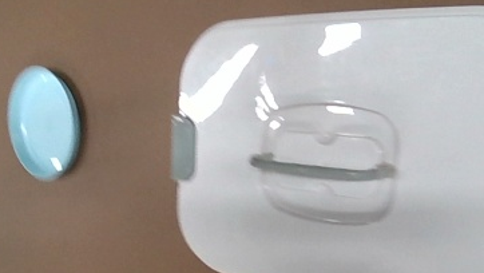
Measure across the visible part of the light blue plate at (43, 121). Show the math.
Real span ≈ 18.8 cm
Opposite edges: (44, 68), (44, 179)
Span in pixels = 179 - 68 = 111 px
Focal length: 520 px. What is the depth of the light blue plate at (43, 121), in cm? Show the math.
Depth = focal length * real span / span in pixels = 520 * 18.8 / 111 = 88.1 cm
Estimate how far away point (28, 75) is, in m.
0.892
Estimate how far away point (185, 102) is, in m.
0.504
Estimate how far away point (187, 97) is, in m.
0.501
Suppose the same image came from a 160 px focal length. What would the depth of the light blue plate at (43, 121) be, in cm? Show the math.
Depth = focal length * real span / span in pixels = 160 * 18.8 / 111 = 27.1 cm
